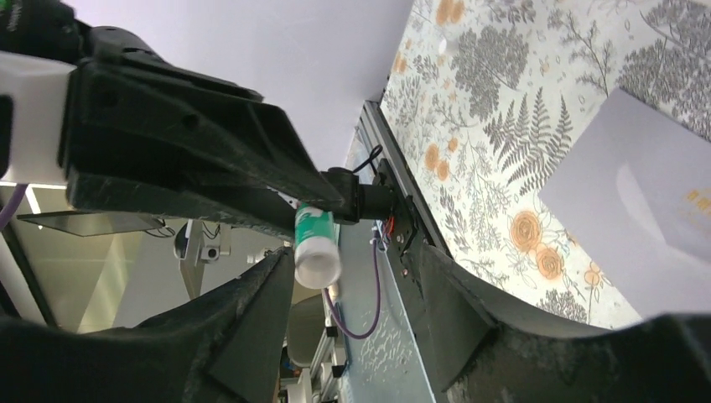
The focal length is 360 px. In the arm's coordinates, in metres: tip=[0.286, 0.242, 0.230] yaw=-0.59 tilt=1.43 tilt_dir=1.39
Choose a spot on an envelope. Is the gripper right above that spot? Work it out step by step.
Envelope: pixel (625, 192)
Spot straight below the gripper: (701, 265)
Error right in the picture ~ -0.034 m
Error up in the picture ~ 0.057 m
Picture right, in the arm's axes = (cos(yaw), sin(yaw)) = (cos(-0.59), sin(-0.59)) = (0.831, -0.556)
Picture up, in the arm's axes = (-sin(yaw), cos(yaw)) = (0.556, 0.831)
Move = error right * picture right + error up * picture up = -0.034 * (0.831, -0.556) + 0.057 * (0.556, 0.831) = (0.003, 0.066) m
Goal = tip + move = (0.286, 0.242) + (0.003, 0.066) = (0.289, 0.308) m
Length of the move = sqrt(0.003**2 + 0.066**2) = 0.066 m
Lined up (within 0.02 m)? 0.066 >= 0.02, so no
